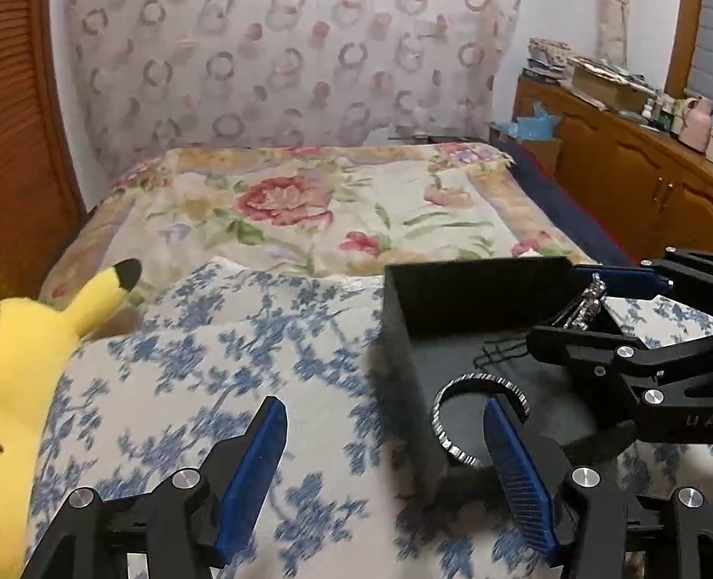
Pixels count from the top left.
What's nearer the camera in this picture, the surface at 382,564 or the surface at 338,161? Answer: the surface at 382,564
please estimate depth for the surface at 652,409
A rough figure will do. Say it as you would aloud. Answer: ten centimetres
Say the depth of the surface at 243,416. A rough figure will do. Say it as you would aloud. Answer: twenty-one centimetres
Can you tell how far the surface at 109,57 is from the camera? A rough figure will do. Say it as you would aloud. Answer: one hundred thirty-five centimetres
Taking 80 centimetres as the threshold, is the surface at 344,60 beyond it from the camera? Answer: yes
